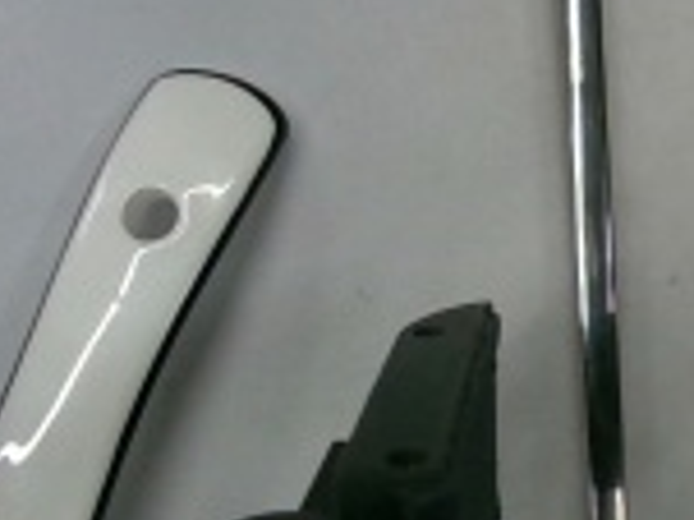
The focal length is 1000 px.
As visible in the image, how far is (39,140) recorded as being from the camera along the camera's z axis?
0.135 metres

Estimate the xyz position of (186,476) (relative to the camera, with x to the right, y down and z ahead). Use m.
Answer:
(-0.019, 0.027, 0.130)

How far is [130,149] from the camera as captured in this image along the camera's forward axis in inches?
5.02

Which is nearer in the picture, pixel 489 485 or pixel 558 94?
pixel 489 485

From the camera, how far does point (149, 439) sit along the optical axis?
131mm

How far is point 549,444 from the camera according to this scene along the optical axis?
0.124m

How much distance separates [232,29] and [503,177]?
0.127ft

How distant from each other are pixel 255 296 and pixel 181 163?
0.060ft

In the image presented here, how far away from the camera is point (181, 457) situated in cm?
13.0

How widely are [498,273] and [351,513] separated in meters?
0.060

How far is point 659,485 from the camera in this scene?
0.122 meters

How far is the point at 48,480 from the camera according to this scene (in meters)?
0.121

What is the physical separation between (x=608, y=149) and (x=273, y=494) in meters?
0.061

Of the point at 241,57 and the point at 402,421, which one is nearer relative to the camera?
the point at 402,421

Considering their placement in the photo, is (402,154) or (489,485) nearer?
(489,485)

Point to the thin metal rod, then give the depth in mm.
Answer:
(590, 255), 125 mm

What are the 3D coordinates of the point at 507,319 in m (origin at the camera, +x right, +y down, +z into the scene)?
(0.021, 0.008, 0.126)

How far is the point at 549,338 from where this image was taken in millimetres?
125
